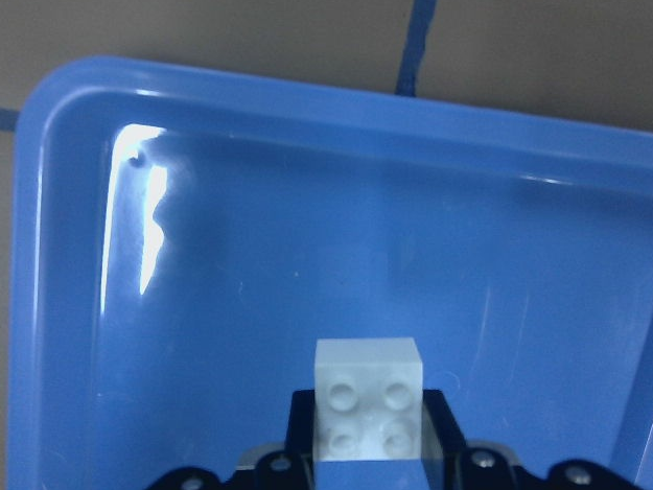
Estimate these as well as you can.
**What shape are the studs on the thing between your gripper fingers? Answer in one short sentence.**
The studs are round.

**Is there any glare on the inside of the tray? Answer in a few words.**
Yes, bright glare at left.

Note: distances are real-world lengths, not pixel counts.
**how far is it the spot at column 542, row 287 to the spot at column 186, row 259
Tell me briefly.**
Straight line: 17.0 cm.

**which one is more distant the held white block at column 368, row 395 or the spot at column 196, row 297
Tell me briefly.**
the spot at column 196, row 297

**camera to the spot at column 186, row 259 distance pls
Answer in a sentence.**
The depth is 22.7 cm.

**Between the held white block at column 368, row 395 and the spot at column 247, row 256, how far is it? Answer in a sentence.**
My estimate is 10.7 cm.

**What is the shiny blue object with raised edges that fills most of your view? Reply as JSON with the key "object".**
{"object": "blue tray"}

